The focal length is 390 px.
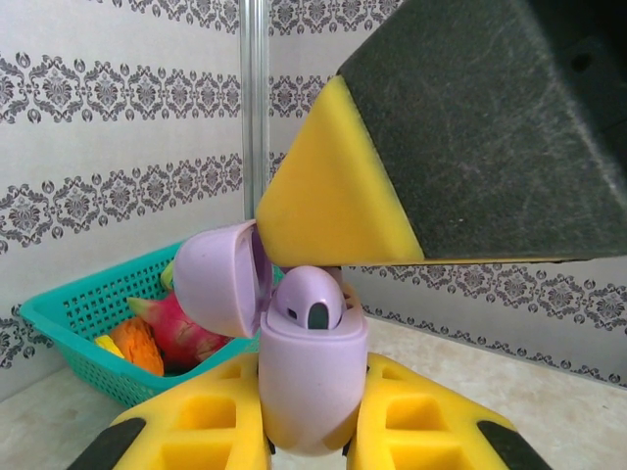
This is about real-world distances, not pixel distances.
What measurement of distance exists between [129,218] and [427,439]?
0.557 meters

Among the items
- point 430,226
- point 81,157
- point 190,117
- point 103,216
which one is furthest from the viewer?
point 190,117

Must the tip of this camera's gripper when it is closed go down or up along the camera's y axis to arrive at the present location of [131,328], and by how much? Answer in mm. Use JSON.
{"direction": "down", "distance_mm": 76}

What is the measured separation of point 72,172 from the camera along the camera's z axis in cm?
46.3

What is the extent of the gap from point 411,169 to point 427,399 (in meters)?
0.042

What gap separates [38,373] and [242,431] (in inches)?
20.83

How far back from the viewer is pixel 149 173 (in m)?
0.560

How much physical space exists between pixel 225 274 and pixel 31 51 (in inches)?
18.94

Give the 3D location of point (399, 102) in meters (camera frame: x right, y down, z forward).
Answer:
(0.015, -0.022, 0.062)

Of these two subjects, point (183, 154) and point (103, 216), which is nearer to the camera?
point (103, 216)

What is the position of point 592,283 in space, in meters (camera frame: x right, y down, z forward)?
(0.397, 0.063, 0.531)

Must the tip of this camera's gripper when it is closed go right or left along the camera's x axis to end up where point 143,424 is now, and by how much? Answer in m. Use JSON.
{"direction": "left", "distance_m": 0.028}

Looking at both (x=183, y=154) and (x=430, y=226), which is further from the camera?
(x=183, y=154)

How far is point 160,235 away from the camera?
0.597m

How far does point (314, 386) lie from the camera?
66 mm

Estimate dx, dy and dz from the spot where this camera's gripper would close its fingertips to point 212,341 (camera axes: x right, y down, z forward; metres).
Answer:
(-0.111, 0.085, 0.351)

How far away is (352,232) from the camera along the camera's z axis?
6.9 cm

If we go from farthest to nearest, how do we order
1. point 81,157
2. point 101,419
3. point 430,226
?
point 81,157 > point 101,419 > point 430,226

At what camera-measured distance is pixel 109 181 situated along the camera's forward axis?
0.507m

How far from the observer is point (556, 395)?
1.526ft

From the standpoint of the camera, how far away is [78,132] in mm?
461

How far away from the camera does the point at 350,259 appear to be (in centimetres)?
7.1

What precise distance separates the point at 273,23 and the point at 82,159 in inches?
15.64

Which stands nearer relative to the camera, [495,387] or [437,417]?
[437,417]

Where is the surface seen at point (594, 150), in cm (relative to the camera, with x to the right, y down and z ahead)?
(4.0, -1.2, 5.4)

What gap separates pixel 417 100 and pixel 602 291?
0.616 meters

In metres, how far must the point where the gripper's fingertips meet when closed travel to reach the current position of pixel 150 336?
0.431
